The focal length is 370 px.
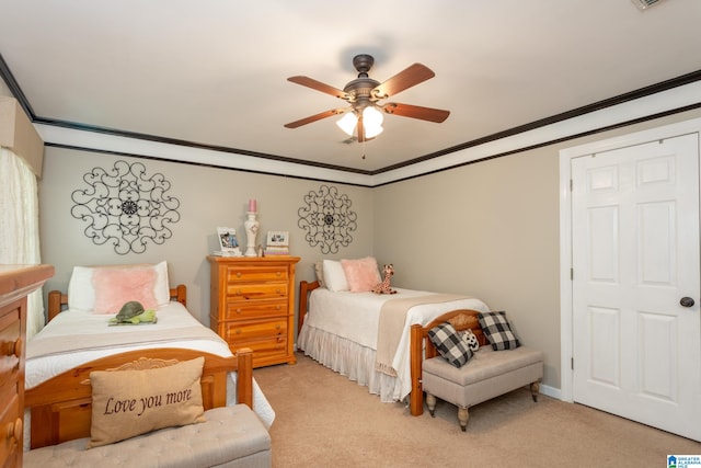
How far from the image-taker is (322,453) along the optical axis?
228cm

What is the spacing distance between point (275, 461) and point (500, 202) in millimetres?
2875

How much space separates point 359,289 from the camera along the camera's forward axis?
4.18 metres

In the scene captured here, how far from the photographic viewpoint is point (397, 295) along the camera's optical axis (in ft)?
12.6

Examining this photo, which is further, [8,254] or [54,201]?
[54,201]

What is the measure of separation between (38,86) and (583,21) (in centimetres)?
339

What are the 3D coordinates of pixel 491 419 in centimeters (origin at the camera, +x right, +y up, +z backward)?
(103, -136, -274)

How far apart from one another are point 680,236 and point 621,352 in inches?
36.6

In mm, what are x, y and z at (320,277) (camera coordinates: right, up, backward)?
(-371, -540, -4605)

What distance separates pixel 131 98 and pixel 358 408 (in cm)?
292

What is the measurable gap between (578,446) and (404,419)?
3.65 ft

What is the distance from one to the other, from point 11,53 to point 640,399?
15.2ft

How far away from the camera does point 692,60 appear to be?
2.24 meters

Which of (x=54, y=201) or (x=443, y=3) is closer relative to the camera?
(x=443, y=3)

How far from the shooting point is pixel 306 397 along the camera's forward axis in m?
3.12

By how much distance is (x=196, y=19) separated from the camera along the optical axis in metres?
1.85

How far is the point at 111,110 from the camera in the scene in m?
3.02

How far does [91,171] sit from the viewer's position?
3.48 m

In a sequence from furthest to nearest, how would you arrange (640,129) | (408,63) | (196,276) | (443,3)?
(196,276) > (640,129) > (408,63) > (443,3)

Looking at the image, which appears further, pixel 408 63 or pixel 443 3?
pixel 408 63

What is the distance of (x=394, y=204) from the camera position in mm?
4953

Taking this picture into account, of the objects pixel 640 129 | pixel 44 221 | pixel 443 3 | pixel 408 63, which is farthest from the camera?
pixel 44 221

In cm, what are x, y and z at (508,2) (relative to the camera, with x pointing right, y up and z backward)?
(73, 106, -172)
